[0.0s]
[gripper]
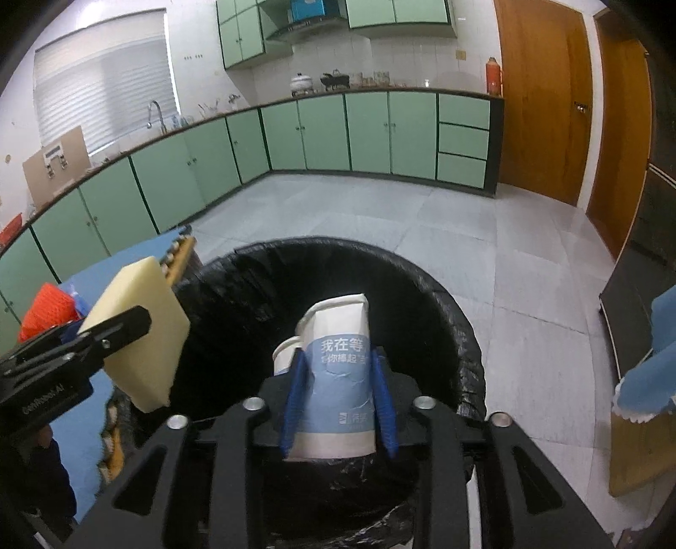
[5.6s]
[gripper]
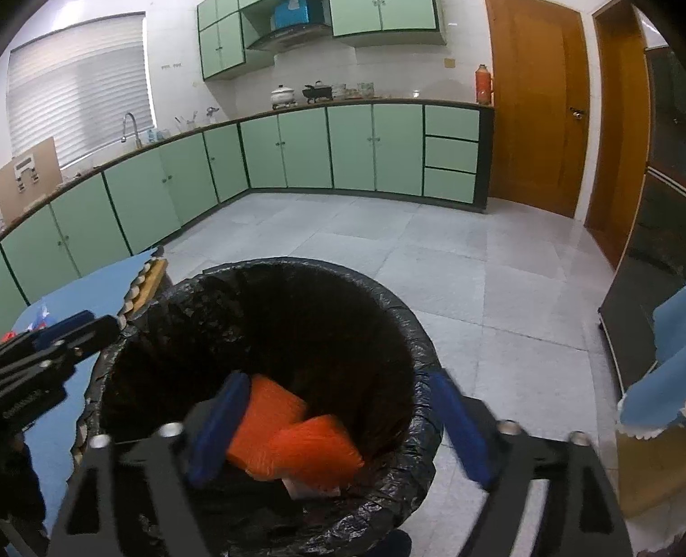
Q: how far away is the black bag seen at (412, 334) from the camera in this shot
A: It's about 23.0 cm away.
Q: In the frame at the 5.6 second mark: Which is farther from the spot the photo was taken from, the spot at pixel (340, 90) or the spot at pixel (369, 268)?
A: The spot at pixel (340, 90) is further.
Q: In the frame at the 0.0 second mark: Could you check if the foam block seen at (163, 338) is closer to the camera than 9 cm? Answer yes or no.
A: no
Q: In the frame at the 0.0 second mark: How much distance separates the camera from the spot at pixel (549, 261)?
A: 104.1 cm.
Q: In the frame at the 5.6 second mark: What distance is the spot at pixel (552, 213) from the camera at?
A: I'd say 185.0 cm.
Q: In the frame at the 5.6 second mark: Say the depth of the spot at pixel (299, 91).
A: Its depth is about 229.8 cm.
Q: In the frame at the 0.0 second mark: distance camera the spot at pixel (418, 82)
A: Looks like 168.8 cm.
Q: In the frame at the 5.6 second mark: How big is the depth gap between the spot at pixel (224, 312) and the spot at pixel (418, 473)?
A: About 20.0 cm further away.
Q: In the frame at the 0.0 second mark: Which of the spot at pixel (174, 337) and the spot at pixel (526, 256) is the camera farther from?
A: The farther one is the spot at pixel (526, 256).
